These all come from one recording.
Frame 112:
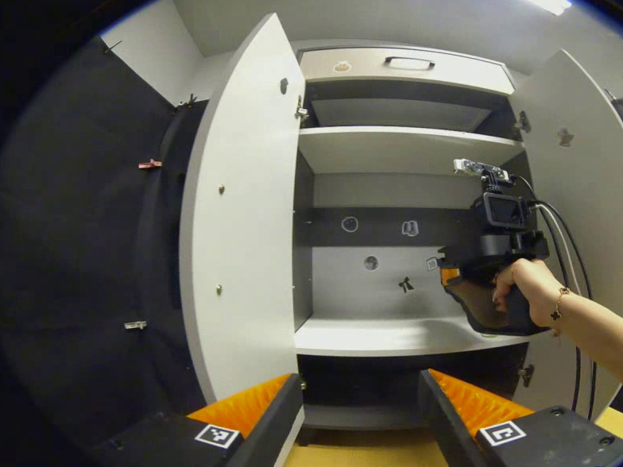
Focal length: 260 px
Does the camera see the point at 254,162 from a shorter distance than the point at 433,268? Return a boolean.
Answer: true
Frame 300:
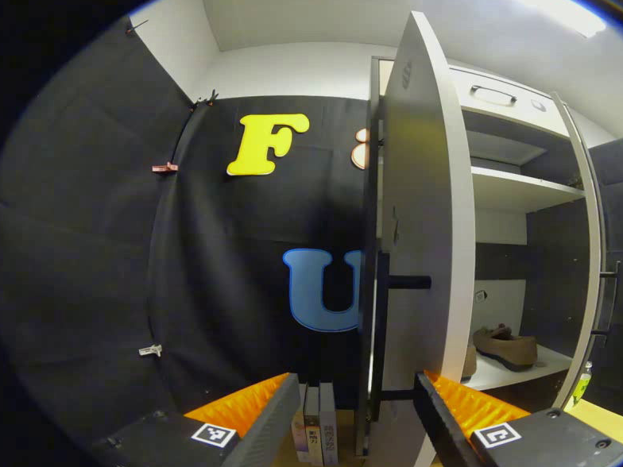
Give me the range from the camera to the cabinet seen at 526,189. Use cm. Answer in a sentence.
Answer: Looking through the camera, the cabinet seen at 526,189 is about 40.5 centimetres away.
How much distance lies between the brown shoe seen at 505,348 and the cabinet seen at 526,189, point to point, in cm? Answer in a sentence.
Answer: The brown shoe seen at 505,348 and the cabinet seen at 526,189 are 40.7 centimetres apart.
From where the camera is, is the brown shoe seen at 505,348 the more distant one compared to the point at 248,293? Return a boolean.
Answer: false
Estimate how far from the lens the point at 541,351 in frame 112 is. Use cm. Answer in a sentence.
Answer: The point at 541,351 in frame 112 has a depth from the camera of 25.9 centimetres.
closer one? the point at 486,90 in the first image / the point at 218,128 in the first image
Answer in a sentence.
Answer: When the point at 486,90 in the first image and the point at 218,128 in the first image are compared by distance to the camera, the closer is the point at 218,128 in the first image.
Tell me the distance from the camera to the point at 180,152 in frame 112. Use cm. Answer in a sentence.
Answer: The range from the camera to the point at 180,152 in frame 112 is 103.6 centimetres.
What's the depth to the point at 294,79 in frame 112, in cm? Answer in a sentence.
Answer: Looking through the camera, the point at 294,79 in frame 112 is about 42.1 centimetres away.
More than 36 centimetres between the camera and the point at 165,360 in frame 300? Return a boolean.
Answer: true
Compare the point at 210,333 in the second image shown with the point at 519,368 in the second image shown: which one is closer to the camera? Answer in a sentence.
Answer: Of the point at 210,333 in the second image shown and the point at 519,368 in the second image shown, the lower depth value goes to the point at 519,368 in the second image shown.
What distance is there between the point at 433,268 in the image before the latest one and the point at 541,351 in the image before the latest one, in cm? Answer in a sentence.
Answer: The Euclidean distance from the point at 433,268 in the image before the latest one to the point at 541,351 in the image before the latest one measures 38.9 centimetres.
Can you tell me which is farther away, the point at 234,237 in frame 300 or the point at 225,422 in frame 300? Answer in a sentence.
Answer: Of the point at 234,237 in frame 300 and the point at 225,422 in frame 300, the camera is farther from the point at 234,237 in frame 300.
